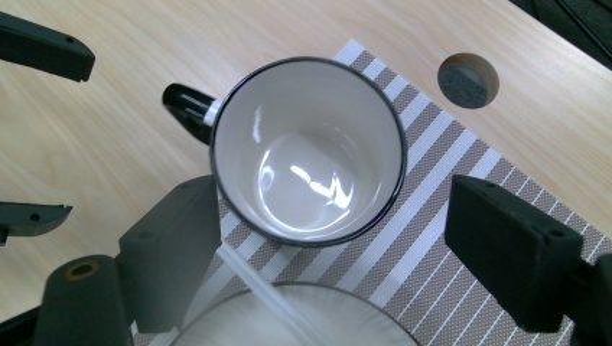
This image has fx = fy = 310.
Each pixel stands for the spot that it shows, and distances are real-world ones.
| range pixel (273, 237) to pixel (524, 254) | 8.7 centimetres |
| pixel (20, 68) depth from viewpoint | 25.3 centimetres |
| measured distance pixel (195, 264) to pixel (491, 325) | 21.8 centimetres |
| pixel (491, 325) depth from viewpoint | 21.1 centimetres |
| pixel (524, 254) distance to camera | 6.6 centimetres |
